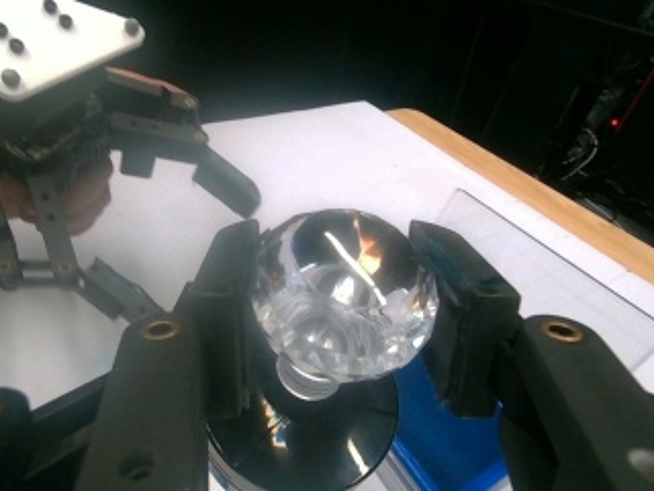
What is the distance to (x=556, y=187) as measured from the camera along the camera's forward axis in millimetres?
1833

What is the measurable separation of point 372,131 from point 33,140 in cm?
44.0

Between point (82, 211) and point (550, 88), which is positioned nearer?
point (82, 211)

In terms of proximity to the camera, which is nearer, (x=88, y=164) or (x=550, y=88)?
(x=88, y=164)

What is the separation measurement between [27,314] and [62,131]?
0.503 ft

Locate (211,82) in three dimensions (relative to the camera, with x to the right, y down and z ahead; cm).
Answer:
(-29.1, -40.8, 109.5)

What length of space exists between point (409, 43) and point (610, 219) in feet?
3.52

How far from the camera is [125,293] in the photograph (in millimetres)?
188

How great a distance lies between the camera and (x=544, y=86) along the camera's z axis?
1.39 metres

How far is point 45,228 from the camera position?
0.600 ft

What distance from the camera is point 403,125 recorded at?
599 mm

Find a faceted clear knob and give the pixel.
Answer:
[340, 285]

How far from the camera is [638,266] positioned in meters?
0.45

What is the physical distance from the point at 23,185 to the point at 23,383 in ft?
0.39

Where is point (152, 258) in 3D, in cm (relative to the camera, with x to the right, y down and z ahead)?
(-13.6, 1.0, 33.7)

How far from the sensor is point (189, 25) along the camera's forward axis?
0.98m

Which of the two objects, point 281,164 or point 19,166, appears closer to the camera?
point 19,166

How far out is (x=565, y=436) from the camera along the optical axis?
0.06m
